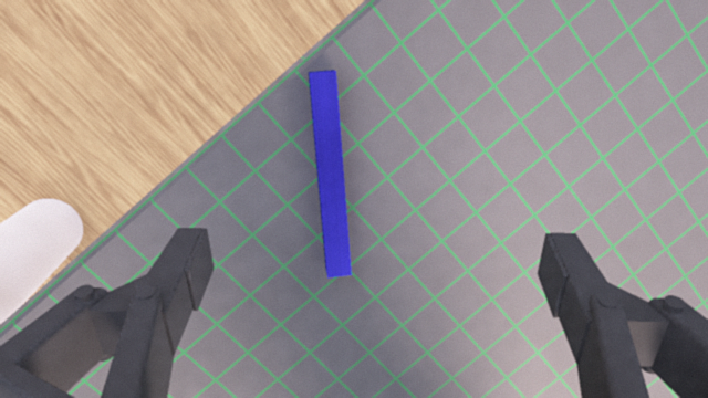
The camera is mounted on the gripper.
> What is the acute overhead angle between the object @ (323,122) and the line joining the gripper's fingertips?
Around 86 deg.
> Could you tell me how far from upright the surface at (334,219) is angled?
Around 90 deg.
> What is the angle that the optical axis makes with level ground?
Around 73 deg.
